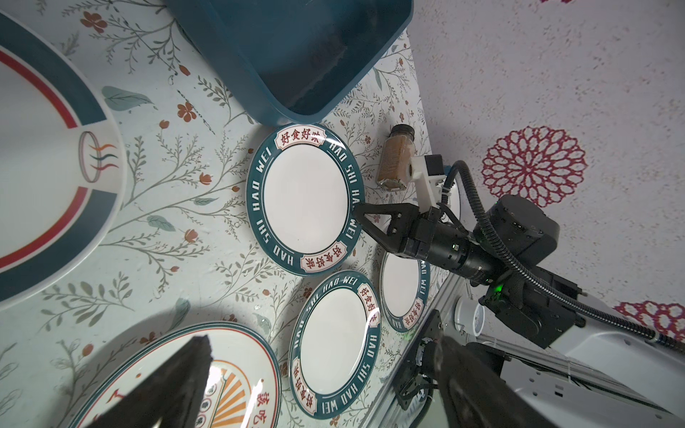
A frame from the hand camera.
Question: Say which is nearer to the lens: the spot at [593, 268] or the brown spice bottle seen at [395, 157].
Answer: the brown spice bottle seen at [395, 157]

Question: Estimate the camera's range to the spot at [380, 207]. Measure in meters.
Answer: 0.350 meters

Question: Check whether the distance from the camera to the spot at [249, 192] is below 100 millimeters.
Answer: nope

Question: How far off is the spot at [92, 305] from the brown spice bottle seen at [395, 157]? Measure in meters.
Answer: 0.406 meters

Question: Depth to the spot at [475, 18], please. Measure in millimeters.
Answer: 506 millimeters

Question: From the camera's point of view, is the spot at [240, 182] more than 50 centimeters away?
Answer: nope

